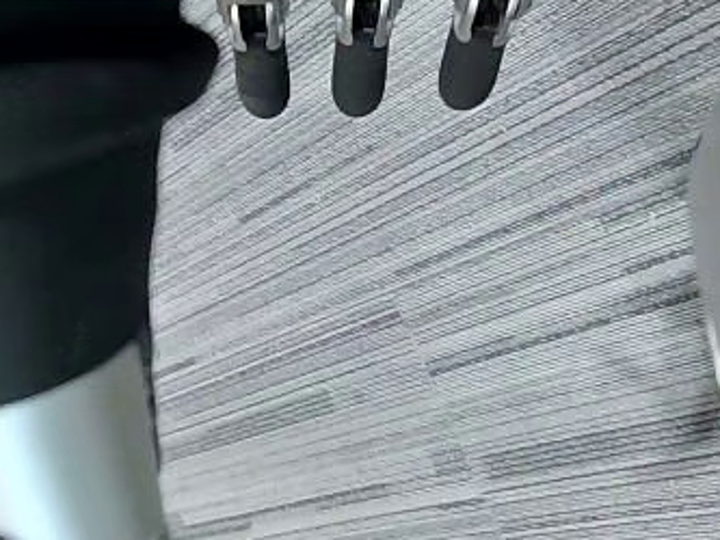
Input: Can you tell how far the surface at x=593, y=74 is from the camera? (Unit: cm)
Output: Maybe 56.3 cm.
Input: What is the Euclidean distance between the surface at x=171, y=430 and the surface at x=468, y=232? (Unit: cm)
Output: ~50.6 cm
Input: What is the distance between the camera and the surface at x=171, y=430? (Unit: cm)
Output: 88.3 cm.
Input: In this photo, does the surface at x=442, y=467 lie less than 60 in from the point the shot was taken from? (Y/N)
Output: Y
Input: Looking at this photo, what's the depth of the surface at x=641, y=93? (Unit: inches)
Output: Approximately 21.7 in.
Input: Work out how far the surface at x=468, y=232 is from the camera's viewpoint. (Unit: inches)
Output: Roughly 25.3 in.
